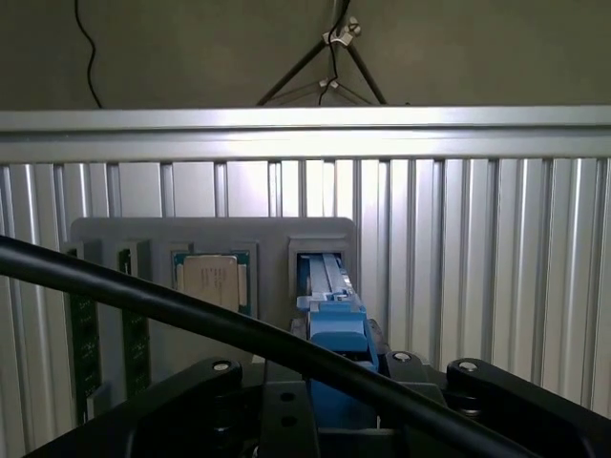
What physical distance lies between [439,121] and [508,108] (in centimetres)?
5.1

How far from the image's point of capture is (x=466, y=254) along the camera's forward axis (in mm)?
280

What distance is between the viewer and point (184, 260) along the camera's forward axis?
258mm

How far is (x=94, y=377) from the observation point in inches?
10.66

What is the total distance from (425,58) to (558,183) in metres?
0.961

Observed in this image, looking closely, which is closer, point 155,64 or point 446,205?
point 446,205

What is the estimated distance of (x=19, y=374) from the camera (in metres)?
0.287

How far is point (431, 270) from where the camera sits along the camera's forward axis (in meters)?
0.281

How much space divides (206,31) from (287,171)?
100.4 centimetres

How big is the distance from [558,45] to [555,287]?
115.8 centimetres

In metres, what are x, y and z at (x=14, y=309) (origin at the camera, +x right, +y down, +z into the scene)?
(-0.222, 0.058, 0.283)

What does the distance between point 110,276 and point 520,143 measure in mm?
290

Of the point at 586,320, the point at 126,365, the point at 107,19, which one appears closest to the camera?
the point at 126,365

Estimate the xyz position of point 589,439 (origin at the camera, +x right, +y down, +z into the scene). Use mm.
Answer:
(55, 40, 73)

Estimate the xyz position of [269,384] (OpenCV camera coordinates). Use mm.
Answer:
(-8, 36, 89)

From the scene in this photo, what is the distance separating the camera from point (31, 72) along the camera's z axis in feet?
3.556

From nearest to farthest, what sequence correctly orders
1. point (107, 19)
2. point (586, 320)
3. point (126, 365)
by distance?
1. point (126, 365)
2. point (586, 320)
3. point (107, 19)

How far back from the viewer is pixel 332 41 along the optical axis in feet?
2.273

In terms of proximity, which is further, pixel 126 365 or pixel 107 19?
pixel 107 19

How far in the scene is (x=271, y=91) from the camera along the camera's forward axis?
94.8cm

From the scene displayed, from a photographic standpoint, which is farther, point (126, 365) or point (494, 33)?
point (494, 33)

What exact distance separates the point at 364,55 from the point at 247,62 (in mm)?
340

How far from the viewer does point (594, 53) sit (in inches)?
43.41
